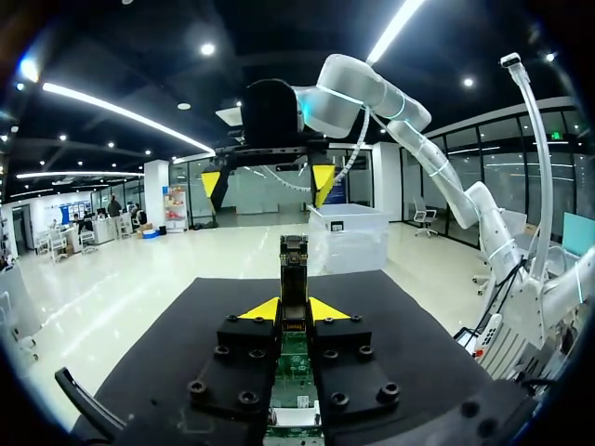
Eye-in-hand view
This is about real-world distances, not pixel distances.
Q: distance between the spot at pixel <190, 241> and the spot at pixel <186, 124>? 274.4 centimeters.
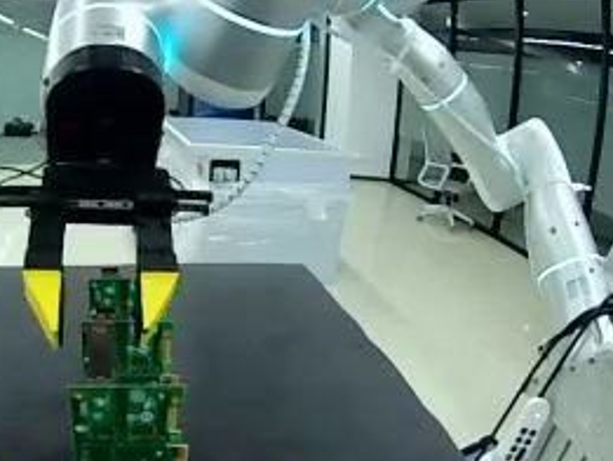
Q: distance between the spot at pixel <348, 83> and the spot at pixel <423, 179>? 134.1 centimeters.
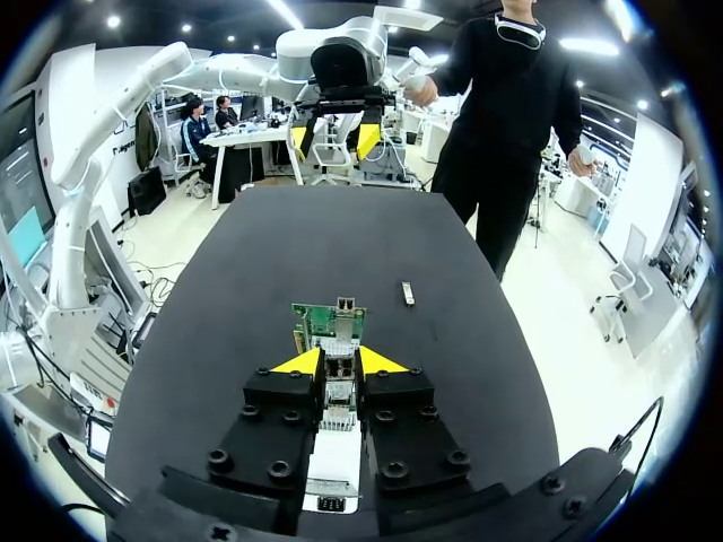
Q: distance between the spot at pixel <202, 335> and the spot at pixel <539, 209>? 344.9 centimeters.
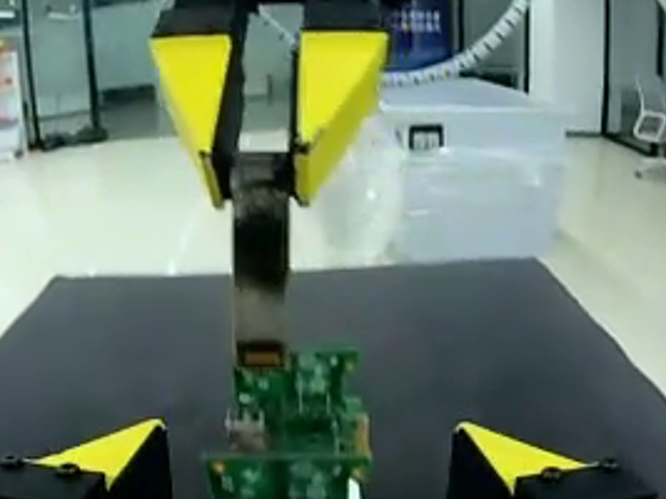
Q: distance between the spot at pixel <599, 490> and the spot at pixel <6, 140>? 630.7 centimeters.
